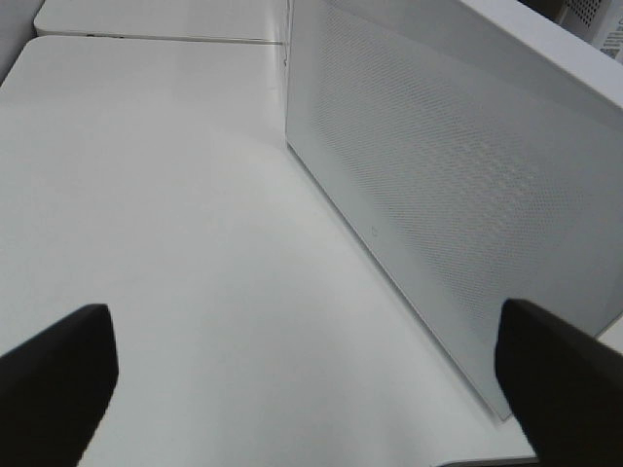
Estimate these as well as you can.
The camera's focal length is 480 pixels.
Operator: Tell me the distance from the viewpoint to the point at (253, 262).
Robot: 43.4 cm
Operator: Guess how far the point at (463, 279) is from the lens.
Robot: 33.6 cm
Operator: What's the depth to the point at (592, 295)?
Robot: 24.7 cm
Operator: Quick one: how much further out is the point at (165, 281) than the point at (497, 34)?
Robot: 16.6 cm
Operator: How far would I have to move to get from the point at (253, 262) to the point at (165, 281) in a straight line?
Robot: 7.7 cm
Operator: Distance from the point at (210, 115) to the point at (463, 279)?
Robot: 36.3 cm
